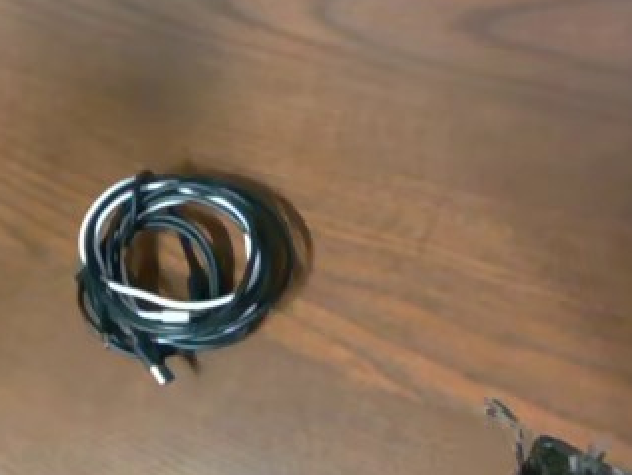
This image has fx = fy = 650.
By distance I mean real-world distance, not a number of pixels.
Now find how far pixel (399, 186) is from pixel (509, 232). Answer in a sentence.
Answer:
The distance separating pixel (509, 232) and pixel (399, 186) is roughly 6.8 centimetres.
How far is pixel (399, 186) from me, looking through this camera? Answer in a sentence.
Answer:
The depth of pixel (399, 186) is 41.9 centimetres.
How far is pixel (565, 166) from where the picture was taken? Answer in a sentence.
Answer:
The distance between the lens and pixel (565, 166) is 40.9 centimetres.
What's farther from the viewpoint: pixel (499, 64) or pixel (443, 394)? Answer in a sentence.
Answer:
Between pixel (499, 64) and pixel (443, 394), the object deeper in the scene is pixel (499, 64).
